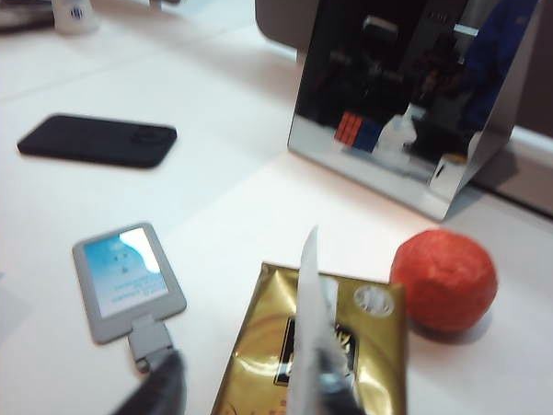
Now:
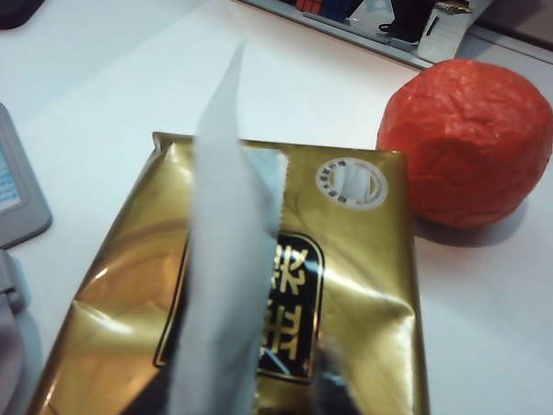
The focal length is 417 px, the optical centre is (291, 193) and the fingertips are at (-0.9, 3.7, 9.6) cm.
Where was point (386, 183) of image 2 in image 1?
[393, 302]
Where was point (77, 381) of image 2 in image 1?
[239, 392]
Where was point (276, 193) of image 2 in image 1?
[333, 303]
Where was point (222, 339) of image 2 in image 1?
[312, 368]
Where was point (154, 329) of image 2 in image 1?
[273, 367]
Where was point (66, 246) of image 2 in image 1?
[197, 321]
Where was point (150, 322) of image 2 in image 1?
[271, 364]
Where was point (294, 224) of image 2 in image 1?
[343, 321]
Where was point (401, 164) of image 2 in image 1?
[402, 292]
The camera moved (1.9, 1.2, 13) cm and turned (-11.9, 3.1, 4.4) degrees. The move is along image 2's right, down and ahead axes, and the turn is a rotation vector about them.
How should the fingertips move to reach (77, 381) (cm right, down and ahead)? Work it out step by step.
In image 1: (239, 392)
Lens distortion: small
Without the rotation = (239, 392) rotated by (11.9, -3.1, -4.4) degrees = (232, 299)
Disparity in x = 232 − 77 = 155 px
Pixels from centre = 232 − 291 = -59 px
Depth = (focal length × move right − pixels from centre × move ahead) ÷ disparity = (417 × 1.9 − (-59) × 13) ÷ 155 = (792.3 − (-767)) ÷ 155 = 1559.3 ÷ 155 = 10.1 cm
Right of the camera = (x − centre x) × depth ÷ focal length = (77 − 291) × 10.1 ÷ 417 = -5.2 cm
Down from the camera = (y − centre y) × depth ÷ focal length = (381 − 193) × 10.1 ÷ 417 = 4.6 cm
From the fingertips = (right, down, depth) − fingertips = (-5.2, 4.6, 10.1) − (-0.9, 3.7, 9.6) = (-4.3, 0.9, 0.5) cm
Between the fingers? maybe
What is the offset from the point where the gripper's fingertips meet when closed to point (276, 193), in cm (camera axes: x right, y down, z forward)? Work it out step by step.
In image 1: (333, 303)
Lens distortion: small
Without the rotation = (333, 303) rotated by (11.9, -3.1, -4.4) degrees = (314, 211)
Disparity in x = 314 − 276 = 38 px
Pixels from centre = 314 − 291 = 23 px
Depth = (focal length × move right − pixels from centre × move ahead) ÷ disparity = (417 × 1.9 − 23 × 13) ÷ 38 = (792.3 − 299) ÷ 38 = 493.3 ÷ 38 = 13.0 cm
Right of the camera = (x − centre x) × depth ÷ focal length = (276 − 291) × 13.0 ÷ 417 = -0.5 cm
Down from the camera = (y − centre y) × depth ÷ focal length = (193 − 193) × 13.0 ÷ 417 = 0.0 cm
From the fingertips = (right, down, depth) − fingertips = (-0.5, 0.0, 13.0) − (-0.9, 3.7, 9.6) = (0.4, -3.7, 3.4) cm
Between the fingers? no
